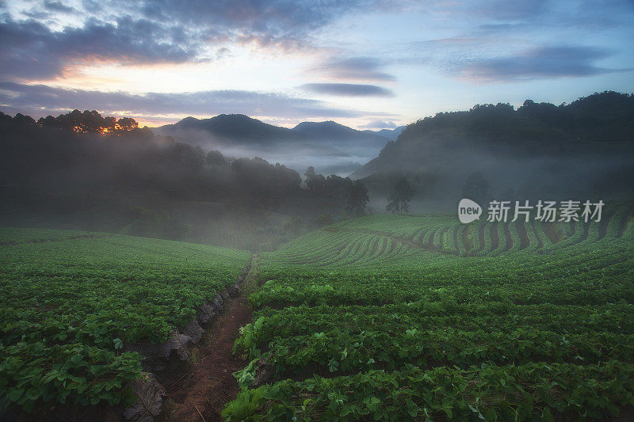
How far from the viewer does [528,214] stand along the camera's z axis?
5184cm

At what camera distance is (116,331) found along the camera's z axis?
6934 mm

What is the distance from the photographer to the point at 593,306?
38.1 feet

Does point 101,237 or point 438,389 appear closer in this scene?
point 438,389

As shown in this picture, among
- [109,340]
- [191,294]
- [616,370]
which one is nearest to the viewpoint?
[616,370]

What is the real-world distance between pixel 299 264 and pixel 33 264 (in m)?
27.0

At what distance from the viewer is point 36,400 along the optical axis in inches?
175

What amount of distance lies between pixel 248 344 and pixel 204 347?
283cm

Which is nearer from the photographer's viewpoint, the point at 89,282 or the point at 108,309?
the point at 108,309

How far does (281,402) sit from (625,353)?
8039 millimetres

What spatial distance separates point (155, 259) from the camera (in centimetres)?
2947

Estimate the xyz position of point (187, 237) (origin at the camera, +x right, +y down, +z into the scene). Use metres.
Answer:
(-38.38, 7.98, 79.25)

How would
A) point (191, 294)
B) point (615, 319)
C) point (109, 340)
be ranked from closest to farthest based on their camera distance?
point (109, 340) < point (615, 319) < point (191, 294)

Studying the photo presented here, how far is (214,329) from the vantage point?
37.3 ft

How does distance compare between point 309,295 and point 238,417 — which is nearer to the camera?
point 238,417

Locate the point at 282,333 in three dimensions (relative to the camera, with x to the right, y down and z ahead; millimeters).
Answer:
(-957, 3409, 7426)

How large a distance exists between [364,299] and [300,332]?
553 cm

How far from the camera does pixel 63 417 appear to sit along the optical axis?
4.52 m

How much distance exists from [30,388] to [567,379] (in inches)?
369

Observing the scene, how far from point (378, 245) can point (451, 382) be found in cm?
4698

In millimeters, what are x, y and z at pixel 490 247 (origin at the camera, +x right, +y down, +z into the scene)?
(26759, 5634, 41344)

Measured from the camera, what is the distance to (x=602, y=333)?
23.0 feet

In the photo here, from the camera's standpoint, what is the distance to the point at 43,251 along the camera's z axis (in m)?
30.5
